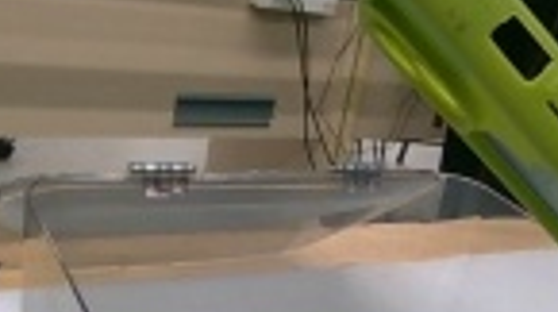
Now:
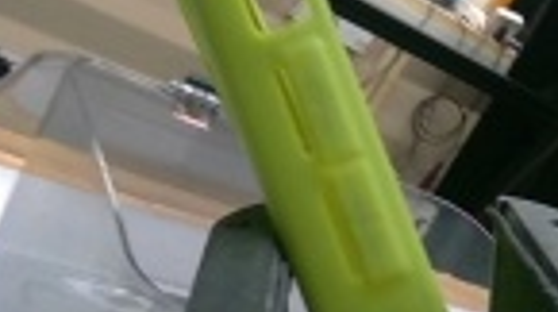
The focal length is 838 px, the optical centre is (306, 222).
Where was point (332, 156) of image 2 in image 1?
moved
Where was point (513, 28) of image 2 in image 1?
out of view
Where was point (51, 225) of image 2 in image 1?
out of view
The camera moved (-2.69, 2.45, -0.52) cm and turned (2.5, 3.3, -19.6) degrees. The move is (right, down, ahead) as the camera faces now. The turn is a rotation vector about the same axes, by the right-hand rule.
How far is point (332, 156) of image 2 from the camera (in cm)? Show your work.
In image 1: it moved, so can't triangulate
Estimated depth ≈ 10.9 cm
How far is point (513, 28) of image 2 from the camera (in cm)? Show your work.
In image 1: out of view, so can't triangulate
Estimated depth ≈ 177.4 cm
